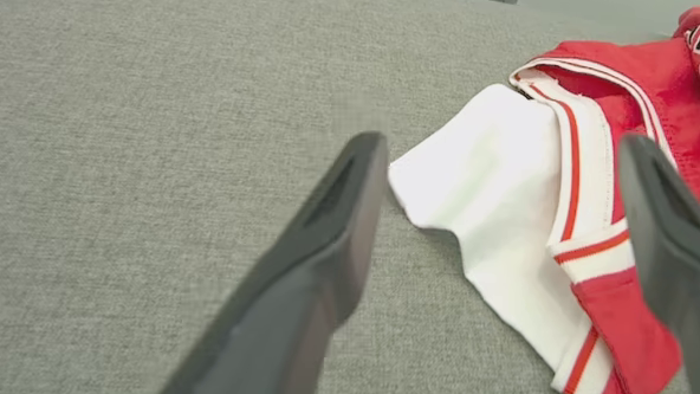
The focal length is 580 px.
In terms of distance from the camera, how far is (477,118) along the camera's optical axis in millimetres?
249

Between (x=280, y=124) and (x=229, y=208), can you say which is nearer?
(x=229, y=208)

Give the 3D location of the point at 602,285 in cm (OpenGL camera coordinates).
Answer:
(8.7, -3.2, -19.1)

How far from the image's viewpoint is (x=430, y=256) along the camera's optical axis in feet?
0.72

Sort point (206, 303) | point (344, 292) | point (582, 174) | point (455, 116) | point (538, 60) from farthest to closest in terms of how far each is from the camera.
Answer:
point (538, 60) → point (455, 116) → point (582, 174) → point (206, 303) → point (344, 292)

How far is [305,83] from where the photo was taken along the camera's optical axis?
28.5cm

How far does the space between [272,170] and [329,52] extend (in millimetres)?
96

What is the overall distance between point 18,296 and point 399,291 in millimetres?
115

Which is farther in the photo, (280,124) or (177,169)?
(280,124)

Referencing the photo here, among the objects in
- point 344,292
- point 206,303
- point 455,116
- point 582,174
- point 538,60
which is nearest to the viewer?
point 344,292

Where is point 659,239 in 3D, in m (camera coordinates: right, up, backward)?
(0.043, -0.006, -0.074)

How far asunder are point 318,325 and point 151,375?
0.400 ft

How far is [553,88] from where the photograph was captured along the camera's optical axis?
281 millimetres

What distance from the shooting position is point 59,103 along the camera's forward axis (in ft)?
0.85

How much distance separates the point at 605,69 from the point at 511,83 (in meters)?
0.05

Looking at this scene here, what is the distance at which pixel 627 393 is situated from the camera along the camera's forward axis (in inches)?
7.04

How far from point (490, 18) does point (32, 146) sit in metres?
0.28

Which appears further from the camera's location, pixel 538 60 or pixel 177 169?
pixel 538 60

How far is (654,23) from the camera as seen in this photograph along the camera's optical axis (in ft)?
2.34

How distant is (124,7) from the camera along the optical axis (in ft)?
1.04

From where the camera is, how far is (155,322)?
0.644 ft

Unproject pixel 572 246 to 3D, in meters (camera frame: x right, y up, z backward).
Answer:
(0.080, -0.019, -0.200)

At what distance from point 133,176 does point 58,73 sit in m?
0.07
